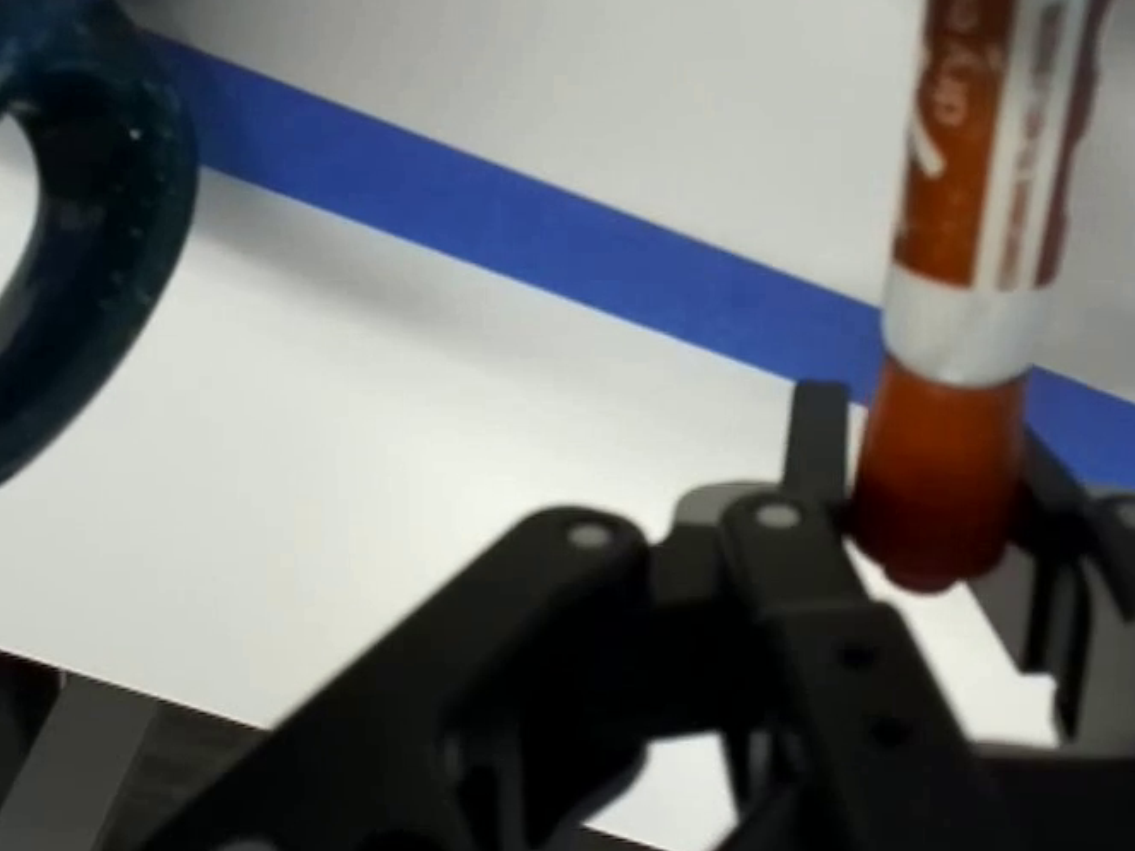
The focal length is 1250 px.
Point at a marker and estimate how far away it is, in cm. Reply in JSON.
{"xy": [992, 82], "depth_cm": 12.0}
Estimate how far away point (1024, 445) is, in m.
0.15
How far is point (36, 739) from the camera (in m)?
0.84
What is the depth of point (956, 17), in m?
0.12
